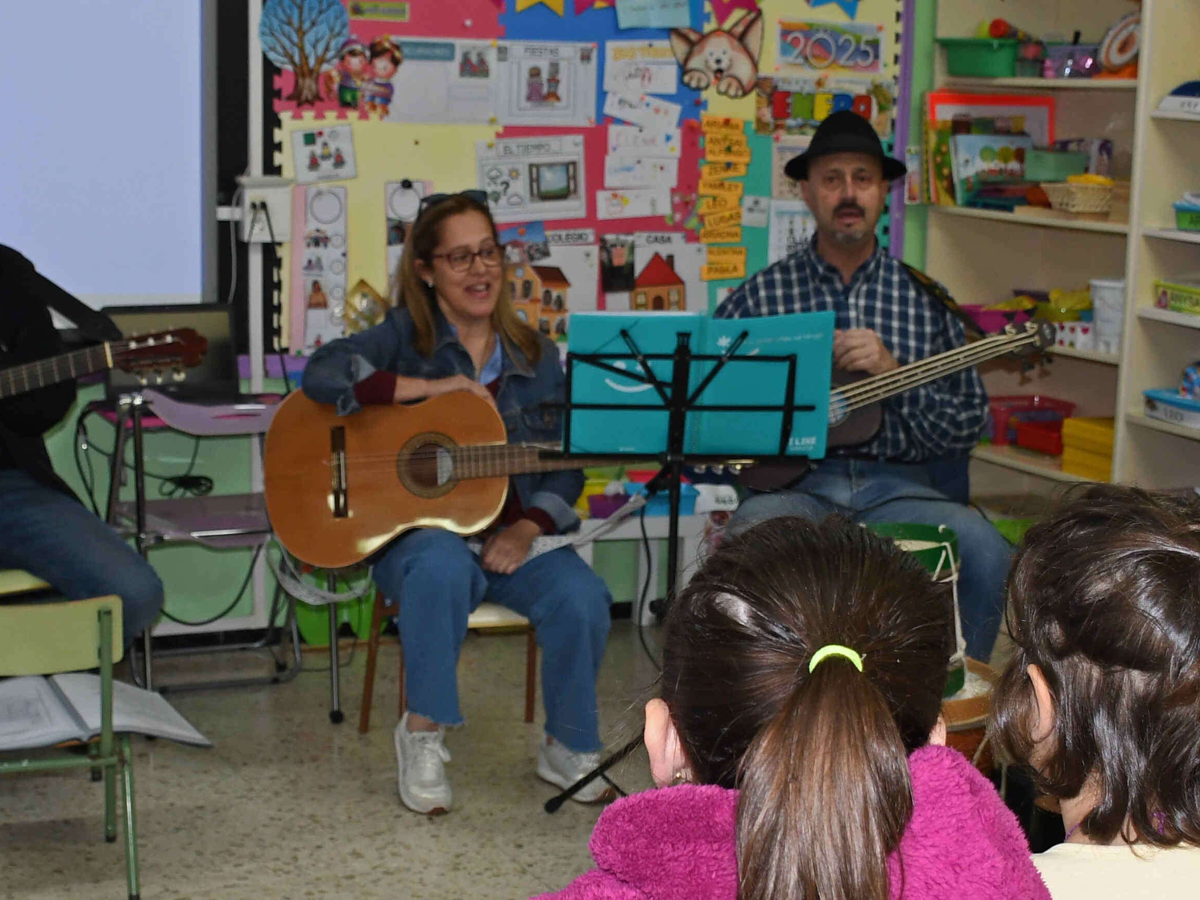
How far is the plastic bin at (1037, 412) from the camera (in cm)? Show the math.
Opposite edges: (989, 411), (1073, 411)
Physical size ≈ 23.3 cm
Size in pixels = 1073 − 989 = 84 px
Focal length ≈ 1810 px
Depth = focal length × physical size ÷ size in pixels = 1810 × 23.3 ÷ 84 = 502.1 cm
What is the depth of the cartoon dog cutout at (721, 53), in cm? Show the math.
Opposite edges: (670, 41), (760, 41)
Physical size ≈ 23.5 cm
Size in pixels = 760 − 670 = 90 px
Depth = focal length × physical size ÷ size in pixels = 1810 × 23.5 ÷ 90 = 472.6 cm
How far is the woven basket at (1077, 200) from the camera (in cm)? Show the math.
Opposite edges: (1041, 188), (1113, 192)
Physical size ≈ 18.1 cm
Size in pixels = √((1113 − 1041)² + (192 − 188)²) = 72 px
Depth = focal length × physical size ÷ size in pixels = 1810 × 18.1 ÷ 72 = 455.0 cm
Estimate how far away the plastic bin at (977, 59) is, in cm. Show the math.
Opposite edges: (937, 43), (1018, 43)
Physical size ≈ 21.7 cm
Size in pixels = 1018 − 937 = 81 px
Depth = focal length × physical size ÷ size in pixels = 1810 × 21.7 ÷ 81 = 484.9 cm
